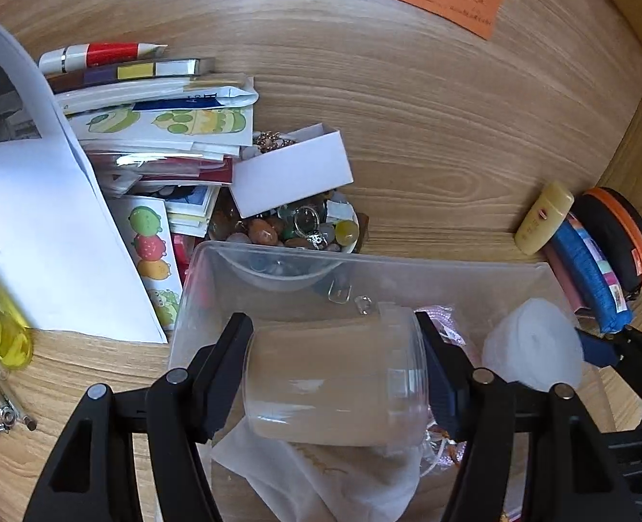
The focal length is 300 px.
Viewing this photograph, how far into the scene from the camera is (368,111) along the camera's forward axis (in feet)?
0.696

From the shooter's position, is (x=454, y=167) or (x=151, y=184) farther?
(x=454, y=167)

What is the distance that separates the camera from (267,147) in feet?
0.544

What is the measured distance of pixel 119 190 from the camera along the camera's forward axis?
10.3 cm

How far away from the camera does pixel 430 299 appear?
0.202m

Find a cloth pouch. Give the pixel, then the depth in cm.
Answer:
(326, 489), 9.3 cm

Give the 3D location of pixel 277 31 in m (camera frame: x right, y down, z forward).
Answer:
(-0.032, -0.155, 0.155)

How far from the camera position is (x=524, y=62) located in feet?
0.579

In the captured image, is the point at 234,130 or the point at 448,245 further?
the point at 448,245

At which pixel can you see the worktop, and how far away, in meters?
(427, 123), 0.225 meters

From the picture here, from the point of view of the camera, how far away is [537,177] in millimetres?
287

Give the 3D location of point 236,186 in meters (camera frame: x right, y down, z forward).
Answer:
(-0.050, -0.043, 0.165)

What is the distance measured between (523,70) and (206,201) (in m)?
0.289

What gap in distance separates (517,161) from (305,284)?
275 millimetres

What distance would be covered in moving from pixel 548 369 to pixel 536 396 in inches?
3.08

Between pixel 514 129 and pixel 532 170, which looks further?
pixel 532 170

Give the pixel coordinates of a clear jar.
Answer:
(336, 384)

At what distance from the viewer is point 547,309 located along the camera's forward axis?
134mm

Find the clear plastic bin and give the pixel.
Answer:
[427,268]

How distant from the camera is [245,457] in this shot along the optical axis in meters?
0.126

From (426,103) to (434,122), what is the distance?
0.021 meters
